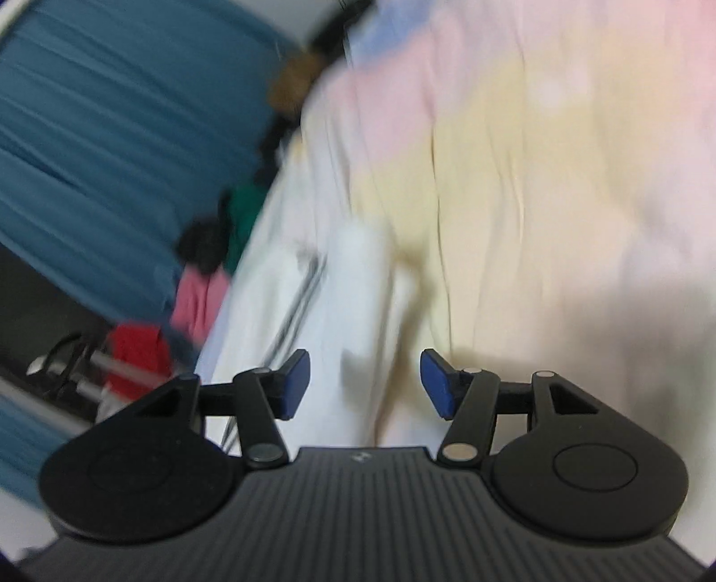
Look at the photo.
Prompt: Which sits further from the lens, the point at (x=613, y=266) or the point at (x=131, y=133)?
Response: The point at (x=131, y=133).

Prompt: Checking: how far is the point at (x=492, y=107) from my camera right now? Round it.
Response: ~19 centimeters.

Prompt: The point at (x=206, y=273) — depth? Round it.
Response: ~103 centimeters.

